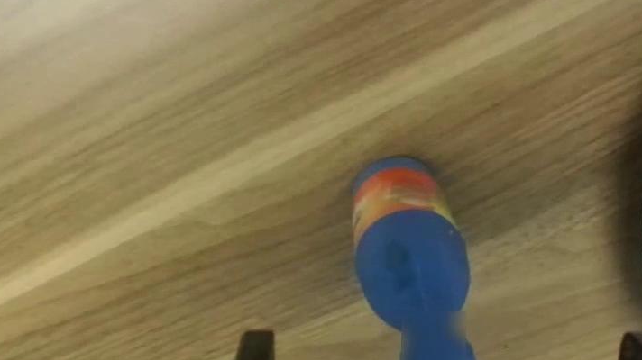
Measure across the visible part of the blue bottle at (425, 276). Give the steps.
Real size ≈ 3.1 cm
Opposite edges: (360, 288), (470, 269)
Size in pixels = √((470 − 360)² + (288 − 269)²) = 112 px
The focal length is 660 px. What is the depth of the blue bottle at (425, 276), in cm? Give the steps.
Depth = focal length × real size ÷ size in pixels = 660 × 3.1 ÷ 112 = 18.3 cm
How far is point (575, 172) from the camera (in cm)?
24.3
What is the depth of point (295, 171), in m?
0.24
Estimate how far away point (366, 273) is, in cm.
18.7
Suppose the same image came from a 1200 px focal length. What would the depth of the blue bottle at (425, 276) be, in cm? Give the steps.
Depth = focal length × real size ÷ size in pixels = 1200 × 3.1 ÷ 112 = 33.2 cm
